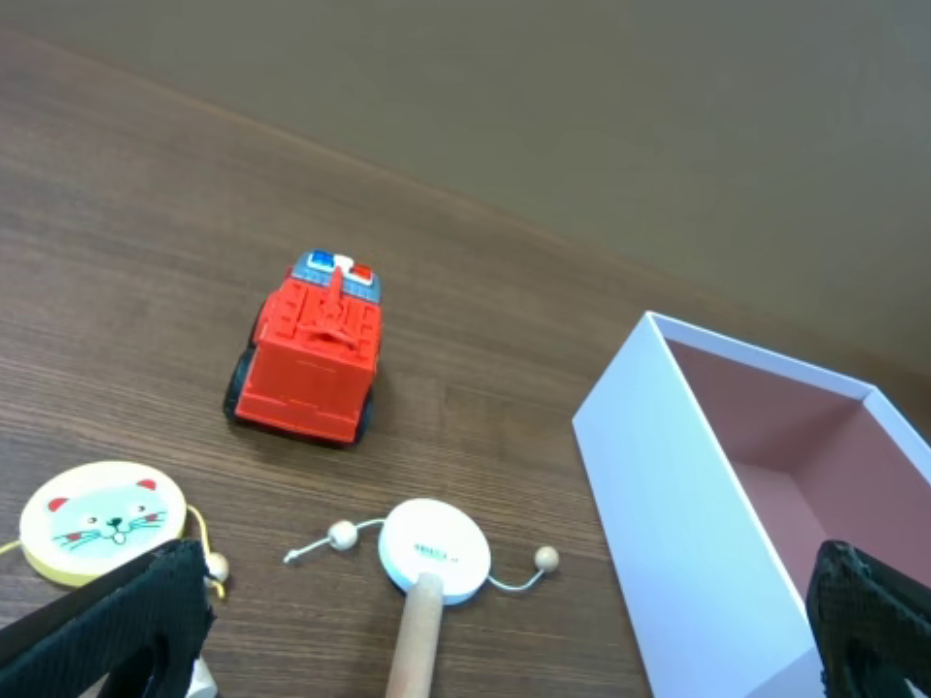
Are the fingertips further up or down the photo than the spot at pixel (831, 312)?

Down.

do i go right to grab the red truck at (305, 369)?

Nope.

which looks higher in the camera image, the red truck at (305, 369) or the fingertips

The red truck at (305, 369).

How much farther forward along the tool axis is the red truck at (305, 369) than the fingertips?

Approx. 15.0 centimetres.

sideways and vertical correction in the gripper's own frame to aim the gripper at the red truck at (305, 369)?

Left by 8.1 centimetres and down by 4.5 centimetres.

